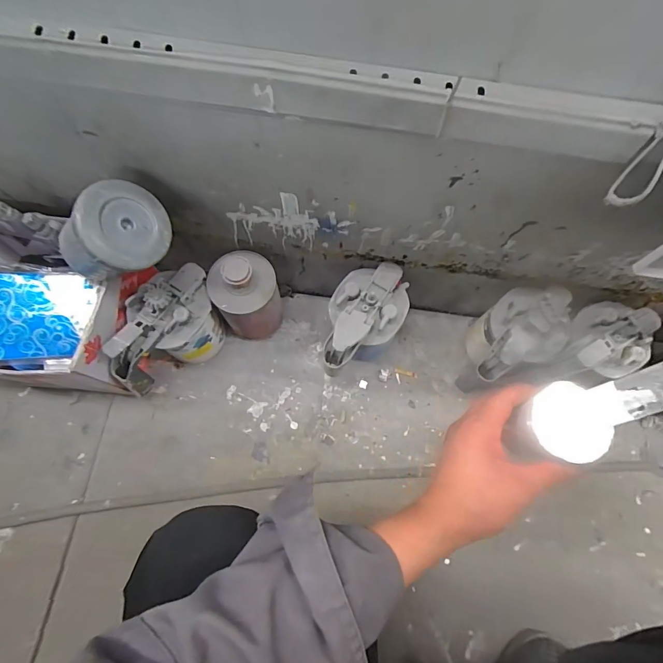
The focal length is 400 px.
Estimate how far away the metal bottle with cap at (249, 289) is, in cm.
62.5
